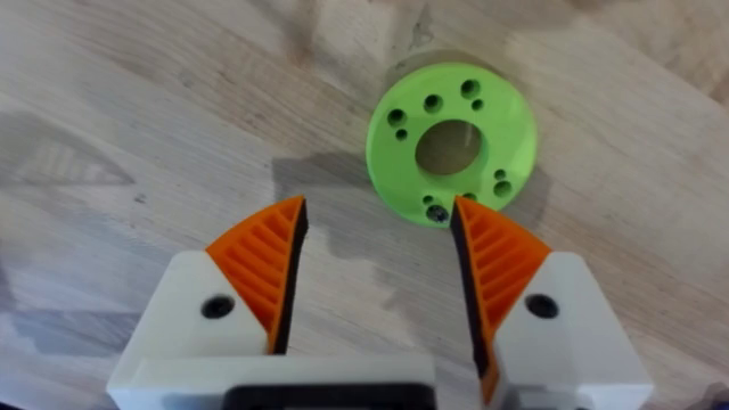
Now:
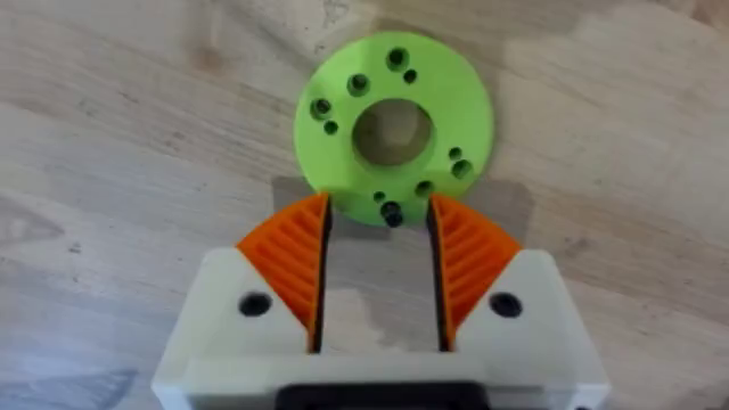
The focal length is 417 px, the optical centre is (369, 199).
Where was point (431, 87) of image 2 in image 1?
[492, 116]
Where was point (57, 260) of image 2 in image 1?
[121, 207]
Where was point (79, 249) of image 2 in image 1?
[143, 200]
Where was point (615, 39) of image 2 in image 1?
[646, 102]
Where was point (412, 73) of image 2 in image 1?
[480, 102]
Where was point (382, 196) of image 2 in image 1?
[430, 199]
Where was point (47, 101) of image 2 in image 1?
[150, 67]
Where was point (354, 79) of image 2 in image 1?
[428, 98]
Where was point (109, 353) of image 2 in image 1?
[147, 298]
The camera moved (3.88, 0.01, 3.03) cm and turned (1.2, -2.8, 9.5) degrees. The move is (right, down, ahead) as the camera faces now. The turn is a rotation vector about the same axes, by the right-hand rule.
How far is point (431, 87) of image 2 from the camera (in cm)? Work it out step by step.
Match in image 1: (492, 116)
Lens distortion: small
Corrected for the turn = (492, 116) rotated by (-1.2, 2.8, -9.5) degrees = (499, 103)
Parallax in x = 499 - 431 = 68 px
Pixels from centre = 499 - 369 = 130 px
Depth = (focal length * move right - pixels from centre * move ahead) / parallax = (417 * 3.88 - 130 * 3.03) / 68 = (1617.96 - 393.9) / 68 = 1224.06 / 68 = 18.0 cm
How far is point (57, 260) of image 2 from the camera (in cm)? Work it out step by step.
Match in image 1: (121, 207)
Lens distortion: small
Corrected for the turn = (121, 207) rotated by (-1.2, 2.8, -9.5) degrees = (153, 254)
Parallax in x = 153 - 57 = 96 px
Pixels from centre = 153 - 369 = -216 px
Depth = (focal length * move right - pixels from centre * move ahead) / parallax = (417 * 3.88 - (-216) * 3.03) / 96 = (1617.96 - (-654.48)) / 96 = 2272.44 / 96 = 23.7 cm
